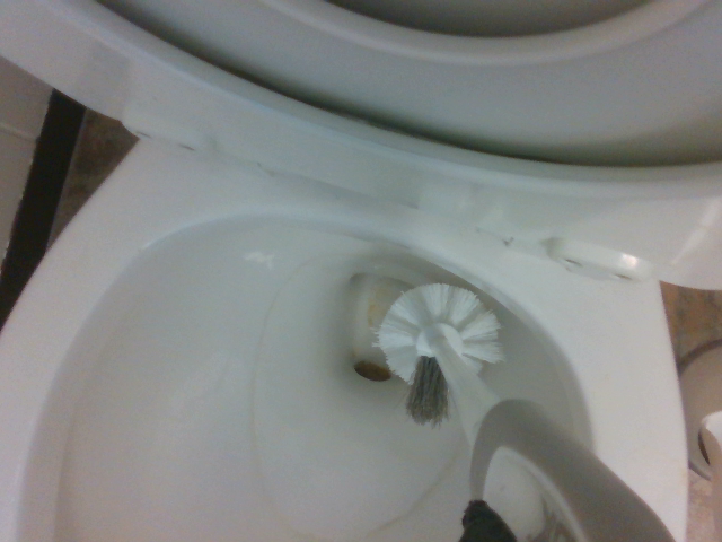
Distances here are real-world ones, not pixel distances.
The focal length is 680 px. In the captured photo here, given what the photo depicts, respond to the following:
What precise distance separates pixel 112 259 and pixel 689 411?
540 mm

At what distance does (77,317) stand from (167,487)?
166mm

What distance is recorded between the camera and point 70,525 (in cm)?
38.1

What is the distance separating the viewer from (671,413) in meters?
0.31

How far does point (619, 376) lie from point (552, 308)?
0.139 ft

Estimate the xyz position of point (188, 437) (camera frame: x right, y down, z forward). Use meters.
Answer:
(-0.113, 0.115, 0.450)

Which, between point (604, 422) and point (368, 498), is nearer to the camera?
point (604, 422)

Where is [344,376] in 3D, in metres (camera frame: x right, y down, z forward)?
(-0.014, 0.091, 0.543)

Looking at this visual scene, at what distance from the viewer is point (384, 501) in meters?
0.49

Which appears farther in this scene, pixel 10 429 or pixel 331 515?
pixel 331 515

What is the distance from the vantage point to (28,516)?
1.106ft

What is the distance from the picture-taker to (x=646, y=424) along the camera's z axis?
0.31m

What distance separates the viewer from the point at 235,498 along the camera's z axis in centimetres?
46.7

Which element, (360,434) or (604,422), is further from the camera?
(360,434)

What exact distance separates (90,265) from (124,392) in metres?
0.11

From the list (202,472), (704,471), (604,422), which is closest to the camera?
(604,422)

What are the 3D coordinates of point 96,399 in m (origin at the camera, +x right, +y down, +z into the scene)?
(-0.147, 0.076, 0.382)

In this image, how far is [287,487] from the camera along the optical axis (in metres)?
0.49

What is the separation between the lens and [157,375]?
0.42m

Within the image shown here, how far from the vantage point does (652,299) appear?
31.0cm

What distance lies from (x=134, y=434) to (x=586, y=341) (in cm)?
27.1

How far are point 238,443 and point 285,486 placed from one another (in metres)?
0.05

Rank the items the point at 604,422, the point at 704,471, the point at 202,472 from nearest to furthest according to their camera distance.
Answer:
the point at 604,422, the point at 202,472, the point at 704,471
